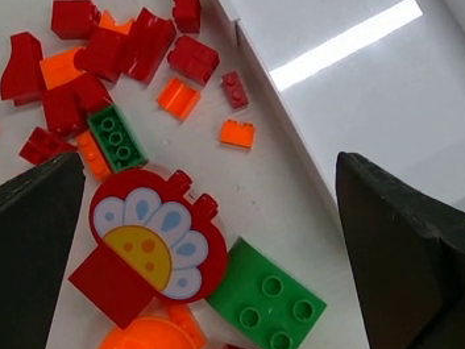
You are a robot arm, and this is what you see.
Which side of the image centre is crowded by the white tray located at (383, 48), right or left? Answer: right
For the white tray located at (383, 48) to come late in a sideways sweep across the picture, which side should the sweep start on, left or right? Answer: left
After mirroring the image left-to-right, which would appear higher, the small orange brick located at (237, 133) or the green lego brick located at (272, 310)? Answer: the small orange brick
